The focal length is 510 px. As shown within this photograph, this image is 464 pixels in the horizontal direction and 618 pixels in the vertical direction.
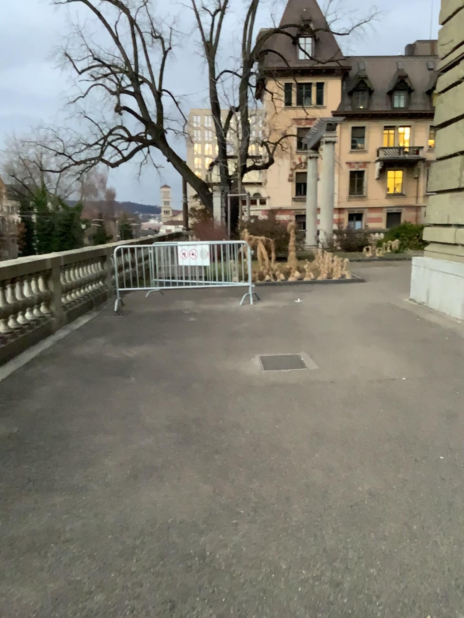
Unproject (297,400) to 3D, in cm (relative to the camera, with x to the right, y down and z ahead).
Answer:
(55, 82, 424)

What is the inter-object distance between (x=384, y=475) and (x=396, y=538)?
587 mm

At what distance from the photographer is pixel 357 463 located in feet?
10.1

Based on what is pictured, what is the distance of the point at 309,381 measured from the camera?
472 centimetres

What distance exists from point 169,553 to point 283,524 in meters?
0.56

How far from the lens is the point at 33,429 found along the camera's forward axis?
3.85 m

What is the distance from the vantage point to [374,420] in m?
3.74

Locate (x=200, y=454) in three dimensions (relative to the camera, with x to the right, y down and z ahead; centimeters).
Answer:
(-20, 98, 333)

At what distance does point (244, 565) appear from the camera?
2.22 meters

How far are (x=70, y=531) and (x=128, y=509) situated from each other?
1.00ft

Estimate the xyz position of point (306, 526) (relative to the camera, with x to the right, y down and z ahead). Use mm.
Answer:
(366, 1081, 2473)

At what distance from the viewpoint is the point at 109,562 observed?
2279mm

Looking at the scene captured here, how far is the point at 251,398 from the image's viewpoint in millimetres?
4367

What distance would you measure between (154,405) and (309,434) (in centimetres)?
139

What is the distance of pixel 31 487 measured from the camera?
298 centimetres

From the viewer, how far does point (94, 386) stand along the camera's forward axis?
484 centimetres
